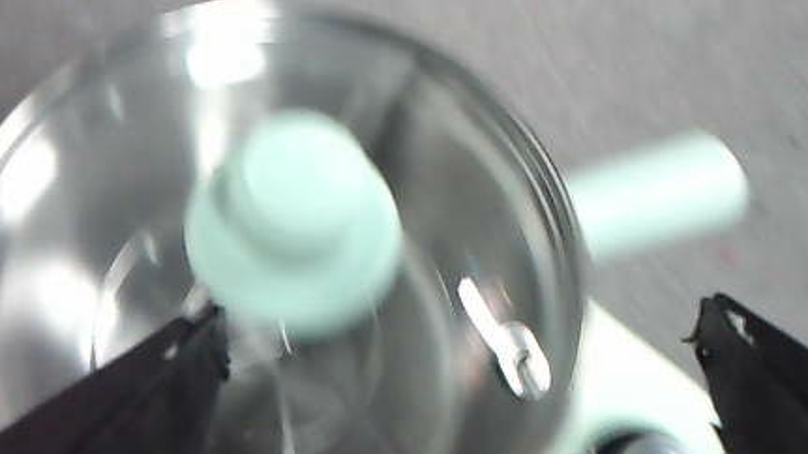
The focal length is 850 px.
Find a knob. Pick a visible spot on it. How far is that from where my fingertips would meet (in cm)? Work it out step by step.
Where the fingertips would meet: pixel (470, 325), depth ≈ 12.3 cm
Knob: pixel (295, 222), depth ≈ 18.2 cm
Forward = object depth - fingertip depth = 18.2 - 12.3 = 5.9 cm
Right of the fingertips ≈ -3.7 cm
Down from the fingertips ≈ -0.8 cm
Straight-line distance = √(forward² + right² + down²) = √(5.9² + (-3.7)² + (-0.8)²) = 7.0 cm
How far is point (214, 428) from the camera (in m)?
0.193
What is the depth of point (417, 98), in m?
0.254
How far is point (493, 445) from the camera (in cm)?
20.3
